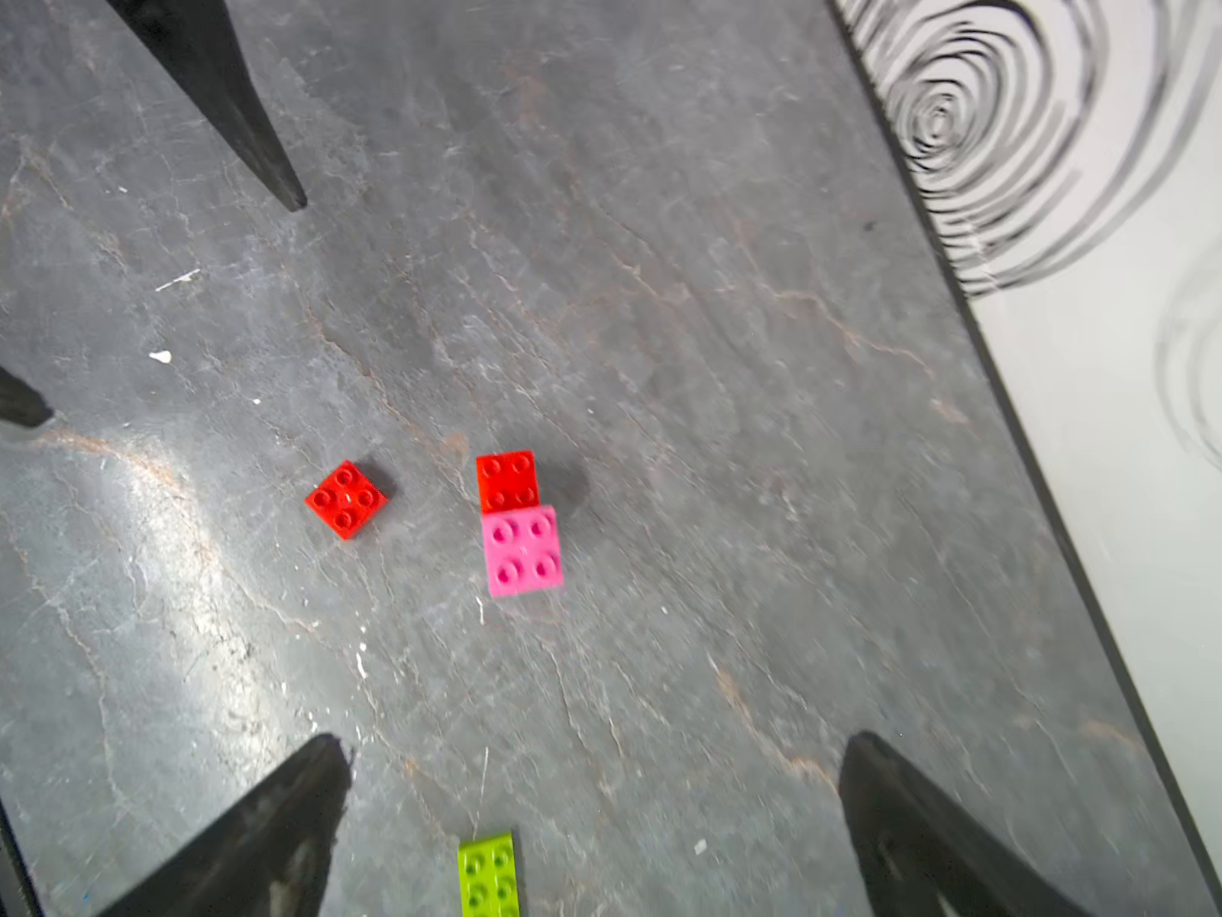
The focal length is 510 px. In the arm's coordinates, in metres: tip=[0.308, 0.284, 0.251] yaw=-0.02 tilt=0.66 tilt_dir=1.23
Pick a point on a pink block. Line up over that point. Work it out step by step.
Pink block: at (523, 545)
Spot straight below the gripper: (510, 602)
Error right in the picture ≈ -0.004 m
Error up in the picture ≈ 0.034 m
Picture right, in the arm's axes = (cos(yaw), sin(yaw)) = (cos(-0.02), sin(-0.02)) = (1.000, -0.020)
Picture up, in the arm's axes = (-sin(yaw), cos(yaw)) = (0.020, 1.000)
Move = error right × picture right + error up × picture up = -0.004 × (1.000, -0.020) + 0.034 × (0.020, 1.000) = (-0.003, 0.034) m
New position = tip + move = (0.308, 0.284) + (-0.003, 0.034) = (0.305, 0.318) m
Distance to move = √((-0.003)² + 0.034²) = 0.034 m
Lined up before the move (within 0.02 m)? 0.034 ≥ 0.02, so no
